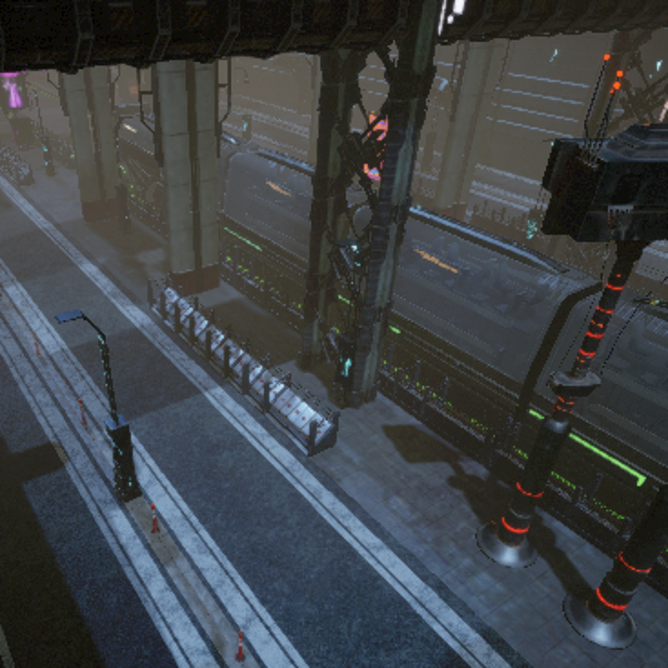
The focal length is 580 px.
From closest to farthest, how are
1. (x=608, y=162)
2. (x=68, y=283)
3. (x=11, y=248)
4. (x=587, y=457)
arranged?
(x=608, y=162) → (x=587, y=457) → (x=68, y=283) → (x=11, y=248)

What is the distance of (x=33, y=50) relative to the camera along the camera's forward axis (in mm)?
8803

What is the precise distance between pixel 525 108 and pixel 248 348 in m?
31.1

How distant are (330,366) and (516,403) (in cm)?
634

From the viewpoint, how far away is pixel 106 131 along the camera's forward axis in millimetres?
29706

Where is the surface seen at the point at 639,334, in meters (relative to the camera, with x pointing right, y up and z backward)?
(7.81, -0.12, -16.78)

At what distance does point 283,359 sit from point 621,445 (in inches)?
421

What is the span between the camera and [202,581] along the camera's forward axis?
12734 mm

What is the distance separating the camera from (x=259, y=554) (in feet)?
44.6

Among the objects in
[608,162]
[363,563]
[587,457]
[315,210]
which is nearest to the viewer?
[608,162]

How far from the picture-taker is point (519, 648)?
40.8 feet

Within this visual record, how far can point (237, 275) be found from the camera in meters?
25.3

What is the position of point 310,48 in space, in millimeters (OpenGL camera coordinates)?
(-599, 5779, -12631)

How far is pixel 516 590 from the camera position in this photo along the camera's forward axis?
1371 cm

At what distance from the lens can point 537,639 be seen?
41.6 feet

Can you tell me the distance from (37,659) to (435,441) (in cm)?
1219

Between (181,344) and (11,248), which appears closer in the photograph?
(181,344)

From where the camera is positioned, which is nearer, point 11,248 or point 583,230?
point 583,230

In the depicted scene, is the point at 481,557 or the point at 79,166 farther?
the point at 79,166

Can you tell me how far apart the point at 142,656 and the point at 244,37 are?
1234 centimetres

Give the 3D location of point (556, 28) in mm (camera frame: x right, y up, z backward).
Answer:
(5596, 7883, -17271)

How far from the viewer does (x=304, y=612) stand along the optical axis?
40.7 ft

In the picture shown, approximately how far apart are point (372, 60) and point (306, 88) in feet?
28.8
